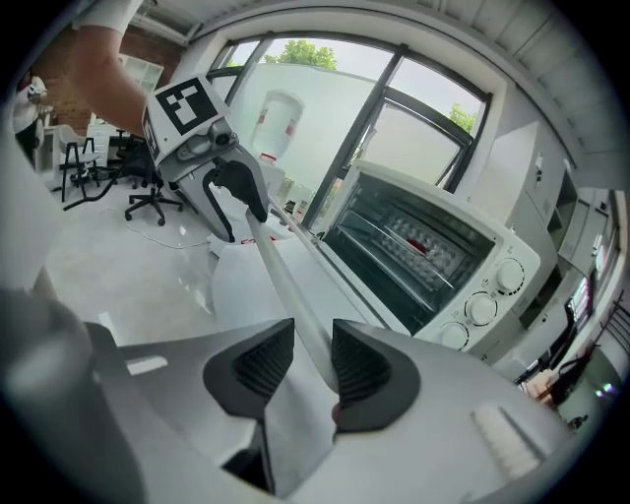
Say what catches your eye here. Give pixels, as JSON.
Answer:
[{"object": "handle", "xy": [280, 276]}]

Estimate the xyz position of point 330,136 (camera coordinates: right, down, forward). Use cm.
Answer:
(16.3, -97.3, 112.4)

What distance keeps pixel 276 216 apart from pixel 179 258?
3.084 ft

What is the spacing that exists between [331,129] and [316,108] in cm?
28.0

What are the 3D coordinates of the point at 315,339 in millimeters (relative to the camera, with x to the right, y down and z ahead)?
(3, 72, 107)

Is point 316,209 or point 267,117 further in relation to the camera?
point 316,209

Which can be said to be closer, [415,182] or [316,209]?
[415,182]

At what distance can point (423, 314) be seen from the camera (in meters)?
0.234

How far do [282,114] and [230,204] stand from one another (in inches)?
26.21

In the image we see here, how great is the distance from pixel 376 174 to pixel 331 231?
18.5cm

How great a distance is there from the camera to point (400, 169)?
112.2cm

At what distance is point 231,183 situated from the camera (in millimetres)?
206

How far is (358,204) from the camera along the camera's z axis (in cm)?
39.6

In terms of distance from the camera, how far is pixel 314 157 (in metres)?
1.232

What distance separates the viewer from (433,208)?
228 millimetres

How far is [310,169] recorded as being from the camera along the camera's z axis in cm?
128.1

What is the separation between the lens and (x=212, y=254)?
44.48 inches

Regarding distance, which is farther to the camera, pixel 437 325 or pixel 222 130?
pixel 437 325
